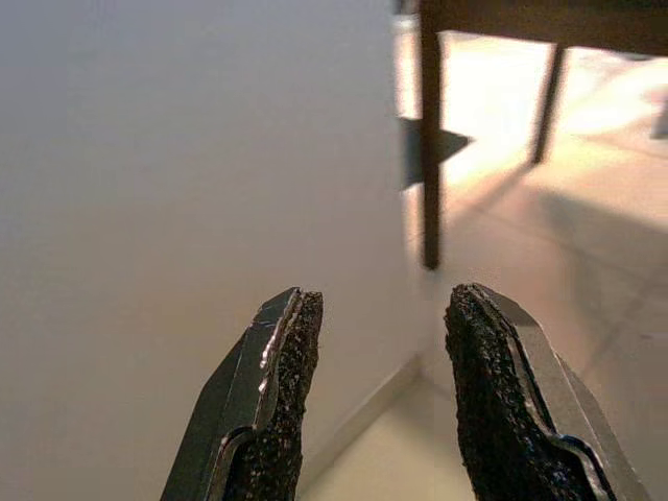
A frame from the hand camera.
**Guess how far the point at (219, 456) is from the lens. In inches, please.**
About 2.4 in from the camera.

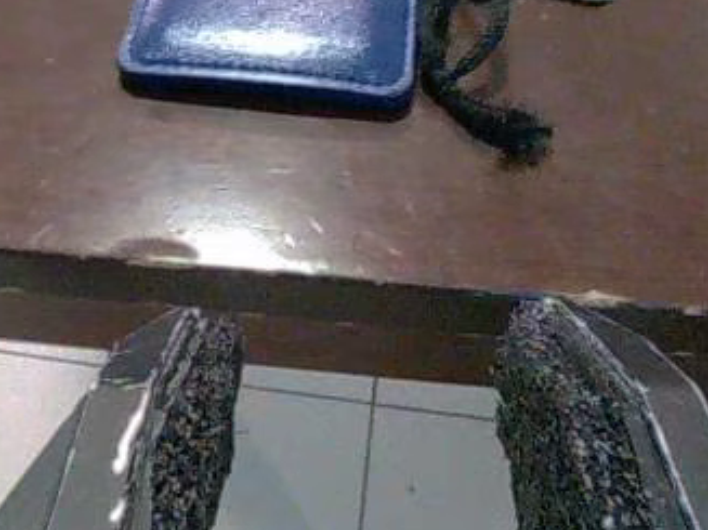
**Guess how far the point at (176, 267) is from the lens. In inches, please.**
About 7.1 in from the camera.

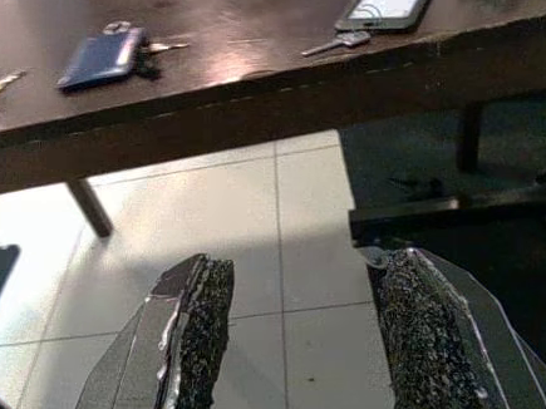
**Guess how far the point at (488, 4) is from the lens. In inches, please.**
About 16.4 in from the camera.

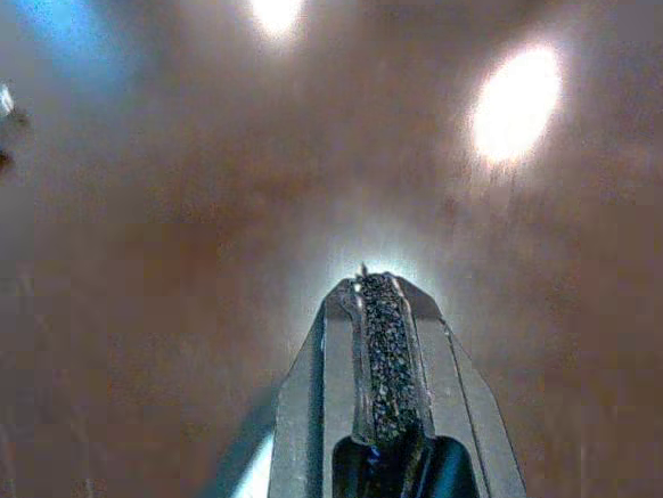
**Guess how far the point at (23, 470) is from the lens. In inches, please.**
About 4.8 in from the camera.

